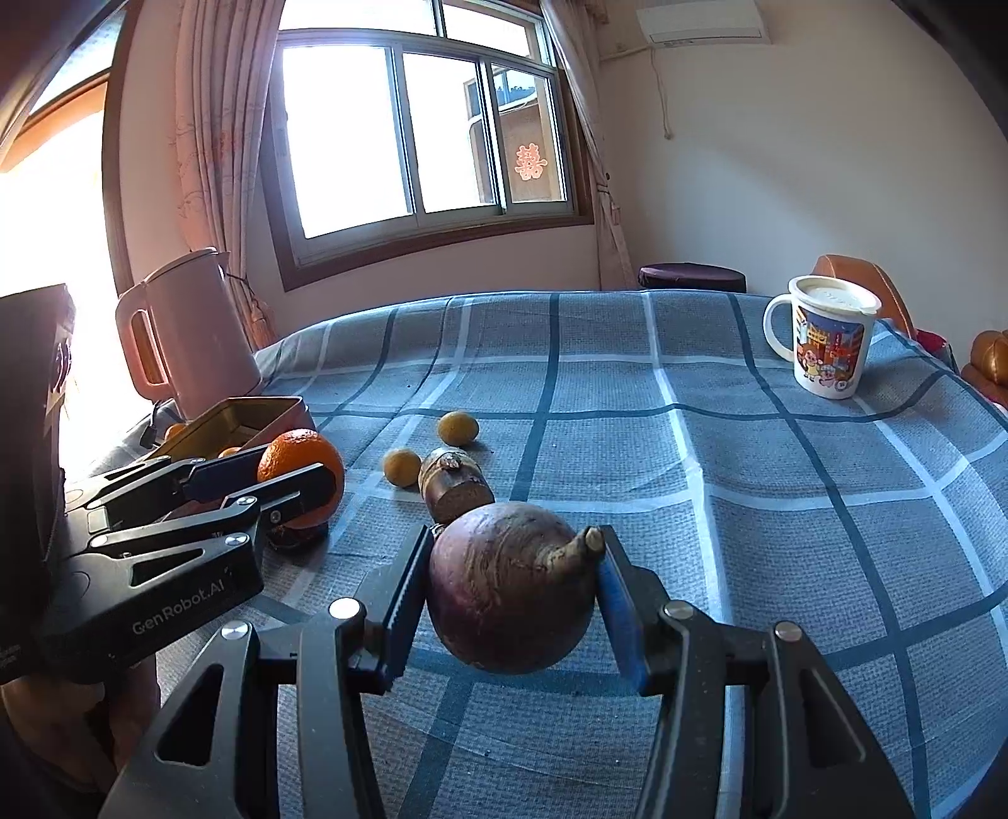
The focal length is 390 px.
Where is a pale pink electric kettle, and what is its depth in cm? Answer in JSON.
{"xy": [189, 334], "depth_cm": 35.9}
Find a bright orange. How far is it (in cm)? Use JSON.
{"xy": [293, 450], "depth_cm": 15.5}
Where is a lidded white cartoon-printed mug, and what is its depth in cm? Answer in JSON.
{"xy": [825, 343], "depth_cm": 24.6}
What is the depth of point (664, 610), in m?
0.072
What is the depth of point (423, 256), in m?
1.385
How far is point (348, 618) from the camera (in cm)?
6.9
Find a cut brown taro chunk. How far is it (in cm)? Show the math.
Pixel: (454, 484)
Edges: (422, 497), (479, 467)
Size in pixels = √((479 - 422)² + (497 - 467)²) = 64 px
Real size ≈ 3.4 cm
Depth = focal length · real size / size in pixels = 390 · 3.4 / 64 = 20.7 cm
